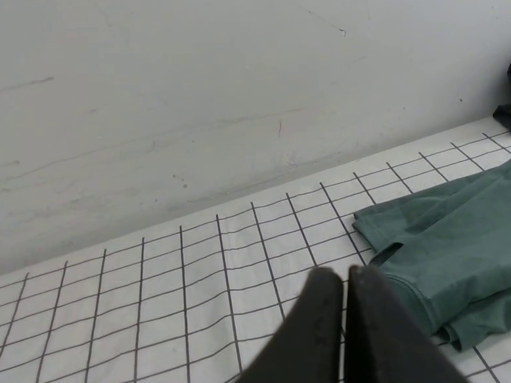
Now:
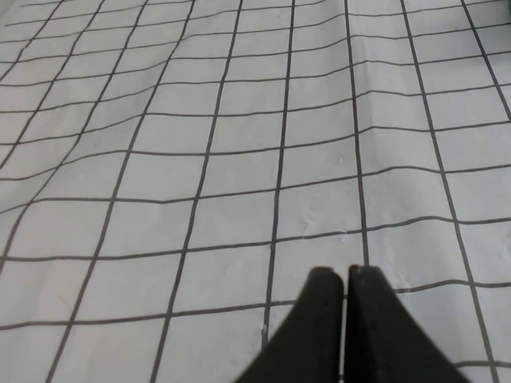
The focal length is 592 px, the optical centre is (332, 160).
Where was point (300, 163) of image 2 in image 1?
out of view
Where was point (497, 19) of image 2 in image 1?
hidden
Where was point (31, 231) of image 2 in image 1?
out of view
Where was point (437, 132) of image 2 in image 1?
out of view
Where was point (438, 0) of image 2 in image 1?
hidden
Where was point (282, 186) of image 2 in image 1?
out of view
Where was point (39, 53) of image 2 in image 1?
out of view
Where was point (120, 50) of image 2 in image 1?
out of view
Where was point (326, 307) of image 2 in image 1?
on the gripper
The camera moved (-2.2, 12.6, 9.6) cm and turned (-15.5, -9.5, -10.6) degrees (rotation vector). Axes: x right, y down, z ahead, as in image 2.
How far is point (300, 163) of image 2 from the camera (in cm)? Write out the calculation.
Same point in image 1: out of view, so can't triangulate
Depth ≈ 36.1 cm
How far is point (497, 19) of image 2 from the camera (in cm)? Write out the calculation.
Same point in image 1: hidden, so can't triangulate
Depth ≈ 46.4 cm
